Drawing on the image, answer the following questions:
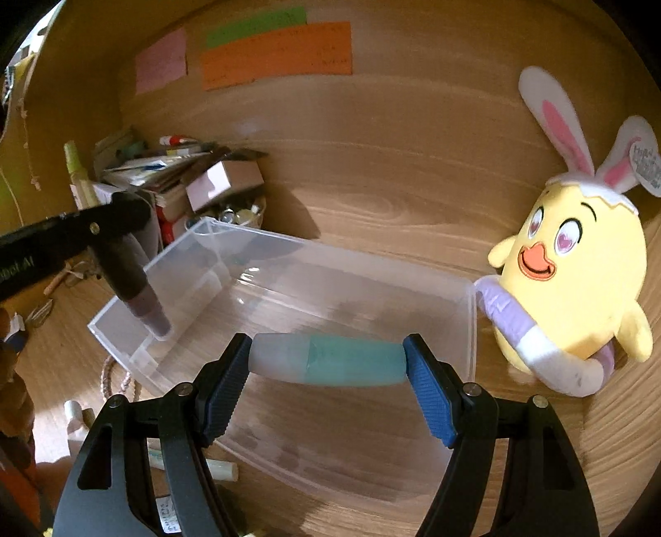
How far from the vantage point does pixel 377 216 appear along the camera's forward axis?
11.67 inches

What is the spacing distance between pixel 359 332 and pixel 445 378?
6.07 inches

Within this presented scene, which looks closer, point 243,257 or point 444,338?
point 444,338

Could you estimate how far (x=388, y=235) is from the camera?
0.31m

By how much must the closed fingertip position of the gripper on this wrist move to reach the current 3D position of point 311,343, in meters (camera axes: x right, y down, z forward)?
(-0.007, -0.006, -0.020)

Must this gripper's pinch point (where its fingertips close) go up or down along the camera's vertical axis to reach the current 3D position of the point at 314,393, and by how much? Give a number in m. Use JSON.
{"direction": "down", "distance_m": 0.057}

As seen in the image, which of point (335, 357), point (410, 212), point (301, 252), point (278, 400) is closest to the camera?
point (335, 357)

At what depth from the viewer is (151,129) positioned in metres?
0.32

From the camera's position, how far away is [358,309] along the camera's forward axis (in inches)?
9.15

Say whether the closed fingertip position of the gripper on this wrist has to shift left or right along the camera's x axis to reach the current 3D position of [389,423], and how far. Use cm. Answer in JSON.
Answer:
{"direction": "right", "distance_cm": 4.6}

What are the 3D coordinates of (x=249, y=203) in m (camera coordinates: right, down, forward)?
(-0.094, -0.087, 0.298)

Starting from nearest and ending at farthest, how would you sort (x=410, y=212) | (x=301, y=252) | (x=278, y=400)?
(x=278, y=400), (x=301, y=252), (x=410, y=212)

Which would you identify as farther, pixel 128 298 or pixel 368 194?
pixel 368 194

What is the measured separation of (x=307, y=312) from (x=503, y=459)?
22.9 cm

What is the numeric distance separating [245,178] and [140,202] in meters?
0.19

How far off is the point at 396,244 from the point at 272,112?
0.732 ft

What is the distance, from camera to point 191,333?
0.745ft

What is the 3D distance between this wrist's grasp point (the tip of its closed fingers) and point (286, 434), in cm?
9.2

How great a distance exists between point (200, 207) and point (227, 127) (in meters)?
0.12

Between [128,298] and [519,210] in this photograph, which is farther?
[519,210]

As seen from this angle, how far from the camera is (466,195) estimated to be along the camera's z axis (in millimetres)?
236

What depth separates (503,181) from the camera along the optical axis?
20.8 cm

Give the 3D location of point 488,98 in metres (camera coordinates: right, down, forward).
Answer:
(0.155, -0.167, 0.163)

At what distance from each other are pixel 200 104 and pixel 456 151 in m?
0.34

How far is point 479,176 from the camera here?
217 millimetres

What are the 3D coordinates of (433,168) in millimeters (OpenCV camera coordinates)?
(112, -111, 234)

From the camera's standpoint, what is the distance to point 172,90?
0.26 metres
